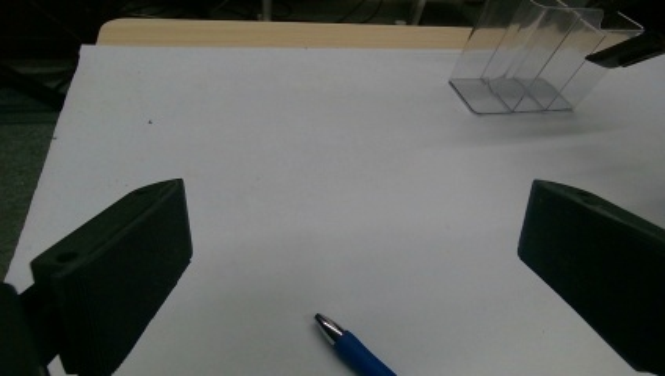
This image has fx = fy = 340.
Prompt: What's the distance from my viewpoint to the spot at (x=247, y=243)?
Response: roughly 20.4cm

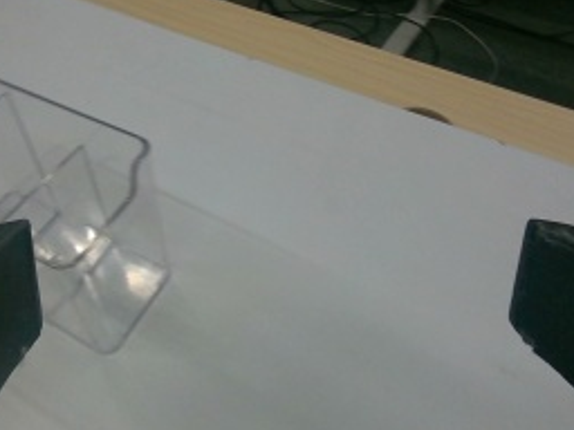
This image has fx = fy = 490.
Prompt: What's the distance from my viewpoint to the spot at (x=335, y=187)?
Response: roughly 32.1cm

